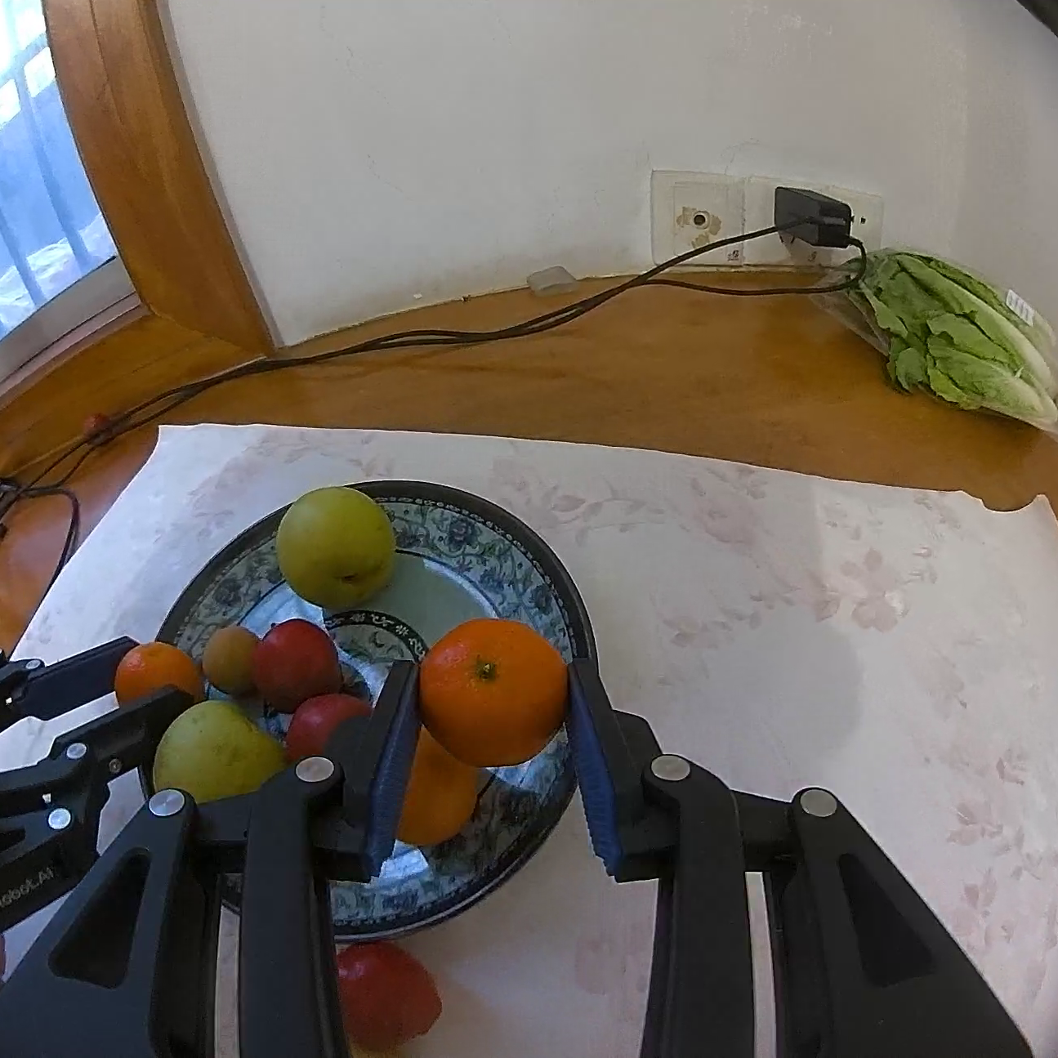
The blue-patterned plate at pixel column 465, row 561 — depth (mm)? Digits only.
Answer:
193
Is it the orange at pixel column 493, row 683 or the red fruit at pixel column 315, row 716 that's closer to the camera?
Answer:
orange
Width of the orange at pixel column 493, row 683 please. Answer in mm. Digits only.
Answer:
33
